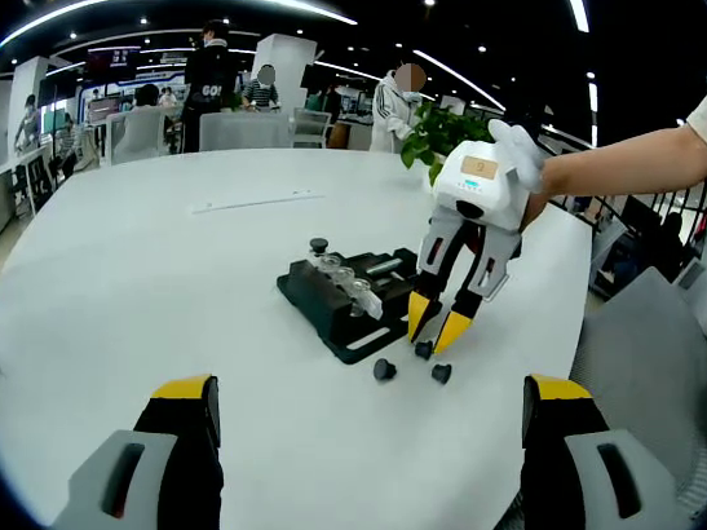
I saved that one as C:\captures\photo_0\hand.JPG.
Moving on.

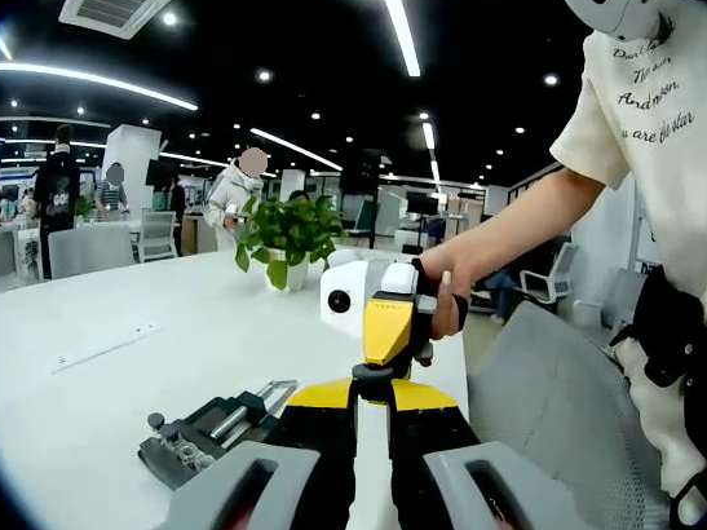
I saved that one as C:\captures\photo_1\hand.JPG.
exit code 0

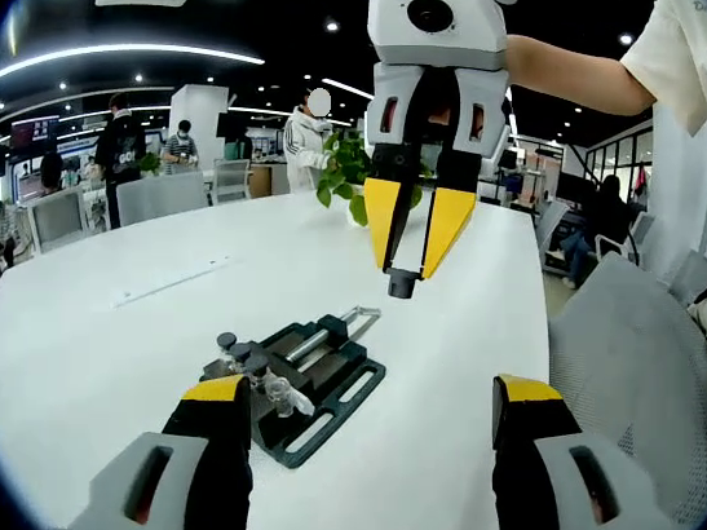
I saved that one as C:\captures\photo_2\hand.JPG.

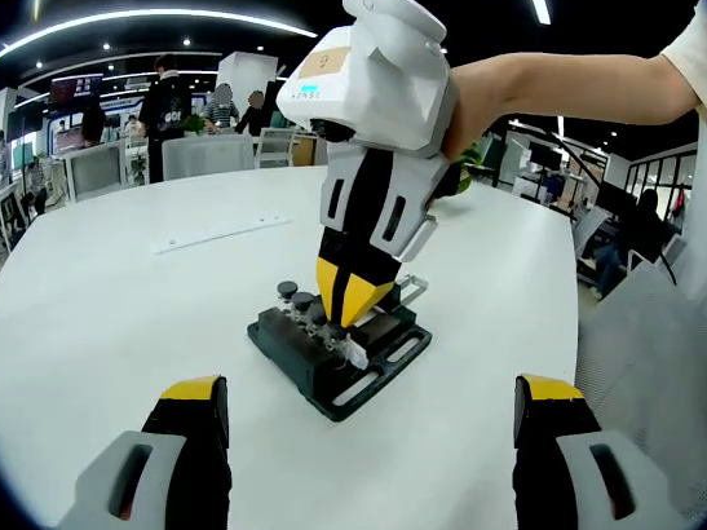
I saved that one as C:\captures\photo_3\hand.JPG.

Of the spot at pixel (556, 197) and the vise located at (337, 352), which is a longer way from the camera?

spot at pixel (556, 197)

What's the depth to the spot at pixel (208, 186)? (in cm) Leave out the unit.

76.1

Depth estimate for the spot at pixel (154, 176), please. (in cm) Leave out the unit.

161.5

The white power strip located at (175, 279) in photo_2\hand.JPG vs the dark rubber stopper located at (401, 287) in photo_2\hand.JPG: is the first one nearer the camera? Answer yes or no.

No.

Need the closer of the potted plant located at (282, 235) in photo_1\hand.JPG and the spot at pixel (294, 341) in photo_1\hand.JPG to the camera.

spot at pixel (294, 341) in photo_1\hand.JPG

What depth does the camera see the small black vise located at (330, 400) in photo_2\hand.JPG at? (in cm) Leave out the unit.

23.1

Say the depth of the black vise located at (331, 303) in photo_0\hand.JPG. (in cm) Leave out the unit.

23.3

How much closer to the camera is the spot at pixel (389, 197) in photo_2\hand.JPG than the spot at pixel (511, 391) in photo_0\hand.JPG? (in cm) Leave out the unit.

8.1

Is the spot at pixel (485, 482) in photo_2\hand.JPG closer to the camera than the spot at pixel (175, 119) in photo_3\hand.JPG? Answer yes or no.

Yes.

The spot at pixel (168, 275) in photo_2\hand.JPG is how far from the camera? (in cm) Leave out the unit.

44.2

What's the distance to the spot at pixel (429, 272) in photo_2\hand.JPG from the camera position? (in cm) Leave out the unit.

13.4

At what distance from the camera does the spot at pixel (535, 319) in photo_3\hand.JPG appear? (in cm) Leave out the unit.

34.2

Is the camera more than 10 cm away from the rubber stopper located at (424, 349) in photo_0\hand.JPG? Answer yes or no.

Yes.

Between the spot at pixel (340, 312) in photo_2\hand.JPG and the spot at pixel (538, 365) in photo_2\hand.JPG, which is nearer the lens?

spot at pixel (538, 365) in photo_2\hand.JPG

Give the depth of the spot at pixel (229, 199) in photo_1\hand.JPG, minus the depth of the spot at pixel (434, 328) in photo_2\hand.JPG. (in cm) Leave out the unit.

114.2

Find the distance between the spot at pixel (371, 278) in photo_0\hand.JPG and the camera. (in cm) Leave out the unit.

29.4

